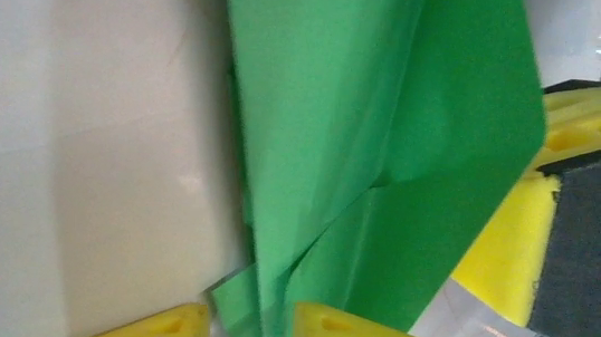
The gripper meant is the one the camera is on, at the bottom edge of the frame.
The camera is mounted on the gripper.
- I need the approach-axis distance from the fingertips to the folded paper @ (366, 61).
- 2.7 cm
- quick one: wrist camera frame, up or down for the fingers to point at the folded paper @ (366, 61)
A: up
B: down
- A: up
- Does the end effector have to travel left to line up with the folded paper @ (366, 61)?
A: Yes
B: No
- B: No
